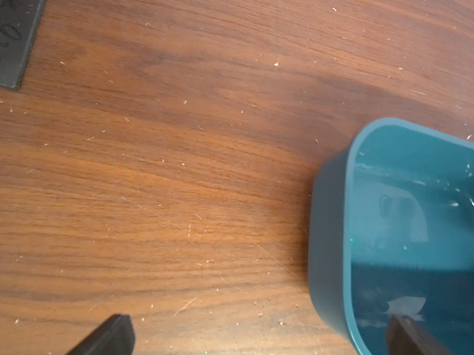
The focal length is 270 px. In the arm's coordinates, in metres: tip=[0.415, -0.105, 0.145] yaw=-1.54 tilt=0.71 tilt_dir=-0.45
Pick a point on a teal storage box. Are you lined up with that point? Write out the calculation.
Teal storage box: at (422, 201)
Going straight down, the gripper lands at: (197, 259)
Offset right in the image ≈ 0.235 m
Offset up in the image ≈ 0.045 m
Image right, in the arm's axes = (cos(yaw), sin(yaw)) = (cos(-1.54), sin(-1.54)) = (0.031, -1.000)
Image up, in the arm's axes = (-sin(yaw), cos(yaw)) = (1.000, 0.031)
Move = offset right × image right + offset up × image up = 0.235 × (0.031, -1.000) + 0.045 × (1.000, 0.031) = (0.052, -0.234) m
Target = tip + move = (0.415, -0.105) + (0.052, -0.234) = (0.467, -0.339) m
Distance to move = √(0.052² + (-0.234)²) = 0.240 m
Lined up (within 0.02 m)? 0.240 ≥ 0.02, so no
